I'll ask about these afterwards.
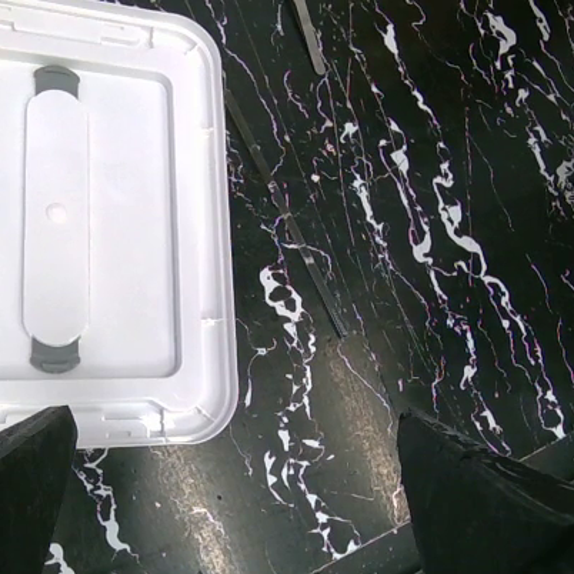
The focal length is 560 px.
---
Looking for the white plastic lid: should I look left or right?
Left.
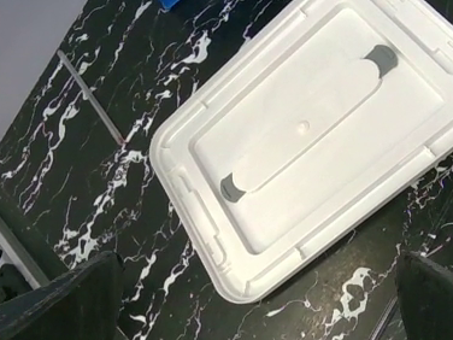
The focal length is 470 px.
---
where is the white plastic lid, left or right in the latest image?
Right.
